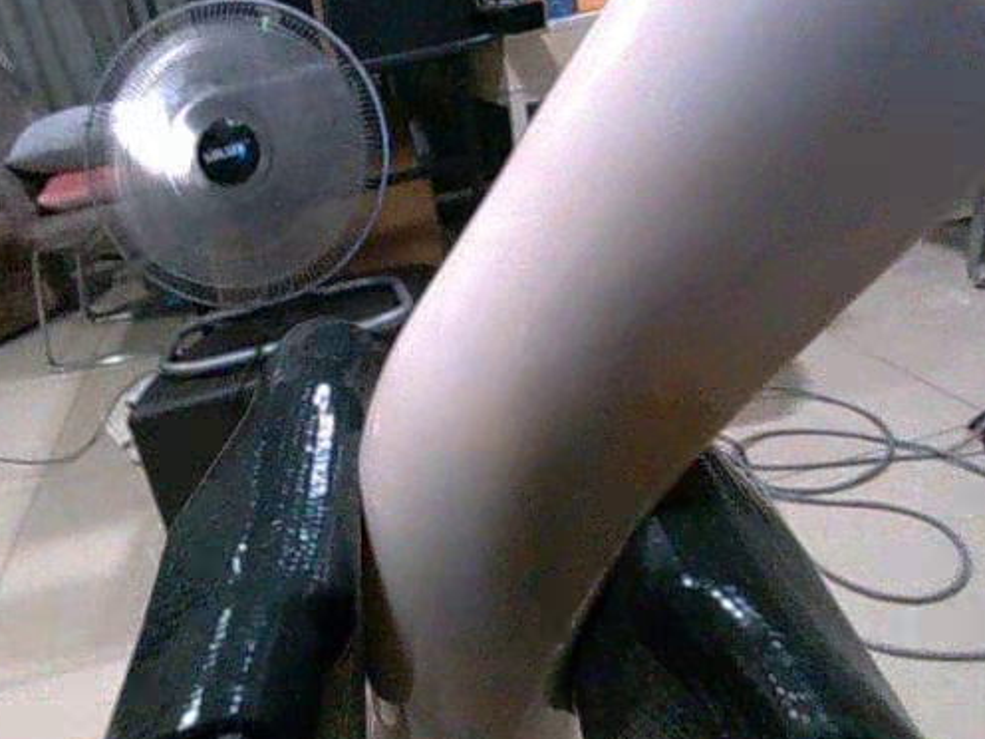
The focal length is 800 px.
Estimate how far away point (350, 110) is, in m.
1.090
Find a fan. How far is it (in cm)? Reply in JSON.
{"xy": [237, 142], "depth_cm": 107.9}
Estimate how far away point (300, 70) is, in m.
1.085
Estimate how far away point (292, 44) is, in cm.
108.3
